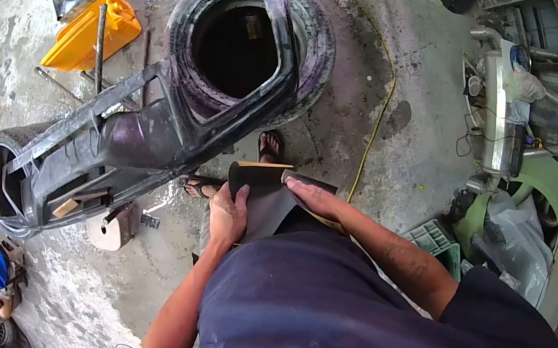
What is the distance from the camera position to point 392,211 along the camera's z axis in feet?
5.03

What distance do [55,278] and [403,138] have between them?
9.133 feet

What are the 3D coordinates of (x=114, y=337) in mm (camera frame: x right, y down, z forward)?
(-1379, 1444, 1674)

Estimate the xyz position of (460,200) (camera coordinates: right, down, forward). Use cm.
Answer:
(127.9, 17.8, 155.3)

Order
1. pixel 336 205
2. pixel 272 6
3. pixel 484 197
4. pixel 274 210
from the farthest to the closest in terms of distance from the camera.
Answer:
pixel 484 197, pixel 272 6, pixel 274 210, pixel 336 205

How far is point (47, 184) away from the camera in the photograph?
2.063 ft

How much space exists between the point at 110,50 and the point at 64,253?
58.94 inches

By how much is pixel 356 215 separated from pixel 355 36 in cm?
117.3

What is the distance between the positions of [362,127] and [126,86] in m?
1.16

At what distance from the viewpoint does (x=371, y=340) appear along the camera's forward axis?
0.581 ft

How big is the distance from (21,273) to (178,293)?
2508mm

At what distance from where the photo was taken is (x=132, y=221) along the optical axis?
4.703ft

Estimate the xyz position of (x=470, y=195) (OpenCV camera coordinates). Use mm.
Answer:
(1359, 146, 1519)

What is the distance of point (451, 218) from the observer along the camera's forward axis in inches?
60.73

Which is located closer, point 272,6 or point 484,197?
point 272,6

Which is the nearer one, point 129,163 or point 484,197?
point 129,163

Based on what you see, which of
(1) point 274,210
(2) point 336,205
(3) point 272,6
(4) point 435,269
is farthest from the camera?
(3) point 272,6

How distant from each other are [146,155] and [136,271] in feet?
3.99

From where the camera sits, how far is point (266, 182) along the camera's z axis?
561 mm

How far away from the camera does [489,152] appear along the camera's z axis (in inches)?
50.11

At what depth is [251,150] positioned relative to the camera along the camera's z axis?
1334 millimetres

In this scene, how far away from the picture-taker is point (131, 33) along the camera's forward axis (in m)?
1.03

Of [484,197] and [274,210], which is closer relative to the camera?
[274,210]
